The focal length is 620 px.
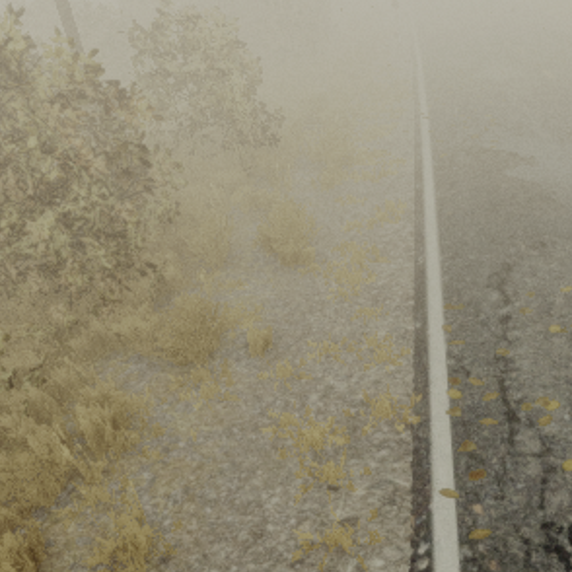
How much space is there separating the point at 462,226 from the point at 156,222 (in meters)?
4.50

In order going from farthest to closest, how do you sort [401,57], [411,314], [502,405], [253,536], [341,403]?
[401,57] → [411,314] → [341,403] → [502,405] → [253,536]

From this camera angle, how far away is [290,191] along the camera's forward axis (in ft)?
39.6

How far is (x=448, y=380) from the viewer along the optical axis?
18.7 ft

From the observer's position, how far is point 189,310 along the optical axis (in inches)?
258

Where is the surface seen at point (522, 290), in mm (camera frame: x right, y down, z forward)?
(2753, 63, 7003)

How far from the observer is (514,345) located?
19.8 ft

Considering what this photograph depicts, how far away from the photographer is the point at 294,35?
25371 mm

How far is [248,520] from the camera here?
470cm

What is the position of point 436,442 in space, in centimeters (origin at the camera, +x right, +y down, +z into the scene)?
(127, 131, 496)

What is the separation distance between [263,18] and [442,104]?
12594 millimetres

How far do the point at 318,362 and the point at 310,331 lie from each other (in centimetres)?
76

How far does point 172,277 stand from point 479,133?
801 centimetres

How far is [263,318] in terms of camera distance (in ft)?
25.2

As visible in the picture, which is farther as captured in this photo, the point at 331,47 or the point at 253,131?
the point at 331,47

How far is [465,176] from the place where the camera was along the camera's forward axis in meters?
11.1

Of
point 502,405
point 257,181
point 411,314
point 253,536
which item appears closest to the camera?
point 253,536

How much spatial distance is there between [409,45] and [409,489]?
89.0 feet

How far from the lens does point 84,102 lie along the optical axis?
9.29 meters

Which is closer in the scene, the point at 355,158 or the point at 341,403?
the point at 341,403

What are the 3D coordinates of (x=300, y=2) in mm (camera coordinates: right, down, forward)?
(748, -10342, 25125)

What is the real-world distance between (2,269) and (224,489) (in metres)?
4.64

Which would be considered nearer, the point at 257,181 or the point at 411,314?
the point at 411,314
